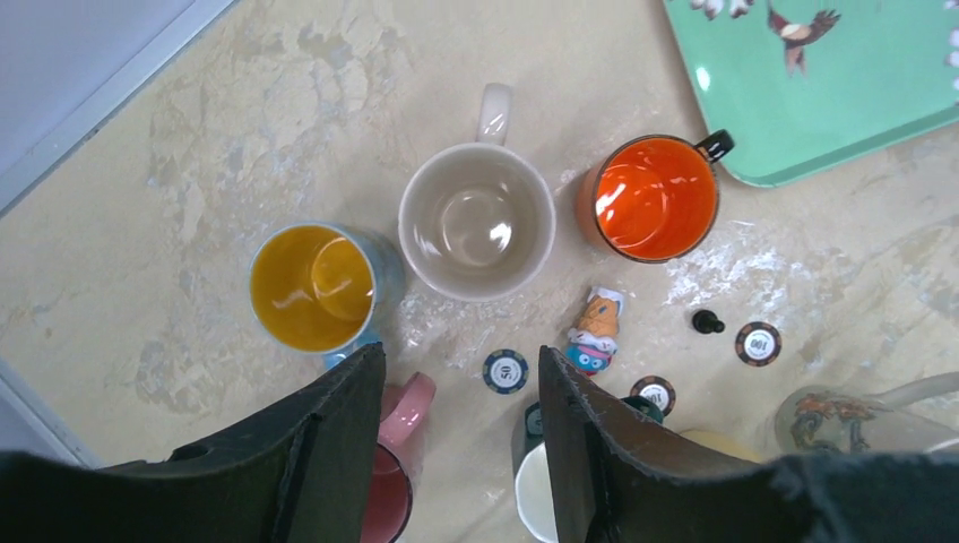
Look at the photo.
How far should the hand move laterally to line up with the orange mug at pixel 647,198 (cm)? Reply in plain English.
The lateral move that lines the hand up with the orange mug at pixel 647,198 is 14.5 cm right.
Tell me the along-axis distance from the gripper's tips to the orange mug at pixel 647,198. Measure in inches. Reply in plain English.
For the fingertips to be even with the orange mug at pixel 647,198, the arm must advance 9.5 in.
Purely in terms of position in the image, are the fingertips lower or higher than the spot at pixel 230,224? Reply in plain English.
In the image, the fingertips appear lower than the spot at pixel 230,224.
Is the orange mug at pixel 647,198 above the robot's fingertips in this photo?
Yes.
